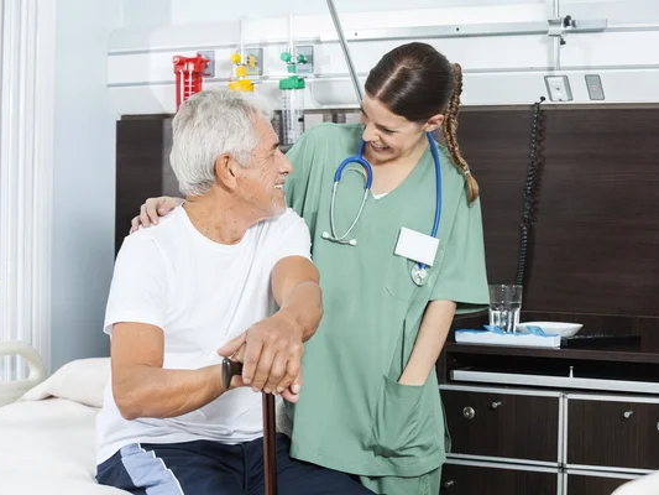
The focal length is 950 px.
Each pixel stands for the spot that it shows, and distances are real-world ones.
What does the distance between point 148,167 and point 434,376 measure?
5.42 feet

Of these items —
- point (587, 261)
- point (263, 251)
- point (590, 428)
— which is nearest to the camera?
point (263, 251)

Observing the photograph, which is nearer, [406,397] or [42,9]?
[406,397]

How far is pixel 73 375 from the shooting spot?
8.49 ft

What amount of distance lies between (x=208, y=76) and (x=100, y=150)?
19.2 inches

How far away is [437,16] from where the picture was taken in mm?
3127

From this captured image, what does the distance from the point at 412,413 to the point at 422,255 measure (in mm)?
338

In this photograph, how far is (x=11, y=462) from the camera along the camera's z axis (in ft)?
6.56

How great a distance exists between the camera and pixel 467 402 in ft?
8.50

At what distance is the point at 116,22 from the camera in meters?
3.59

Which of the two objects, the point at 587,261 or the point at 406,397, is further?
the point at 587,261

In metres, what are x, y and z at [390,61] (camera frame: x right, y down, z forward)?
(0.13, -0.39, 1.97)

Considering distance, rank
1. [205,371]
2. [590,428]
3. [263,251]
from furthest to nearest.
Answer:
[590,428] → [263,251] → [205,371]

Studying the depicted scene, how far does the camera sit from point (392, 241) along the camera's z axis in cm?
208

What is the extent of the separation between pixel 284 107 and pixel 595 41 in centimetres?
103

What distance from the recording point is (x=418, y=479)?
2028mm

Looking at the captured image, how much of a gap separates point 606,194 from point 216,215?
159 cm

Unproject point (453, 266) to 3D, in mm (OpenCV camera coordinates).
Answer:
(272, 42, 2088)

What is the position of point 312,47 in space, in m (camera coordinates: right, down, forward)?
(-0.06, -0.69, 3.27)

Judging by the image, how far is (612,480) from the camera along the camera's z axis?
97.2 inches

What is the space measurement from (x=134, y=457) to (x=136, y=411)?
0.22 metres

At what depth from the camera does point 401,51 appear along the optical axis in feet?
6.47

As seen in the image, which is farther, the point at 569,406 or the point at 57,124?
the point at 57,124
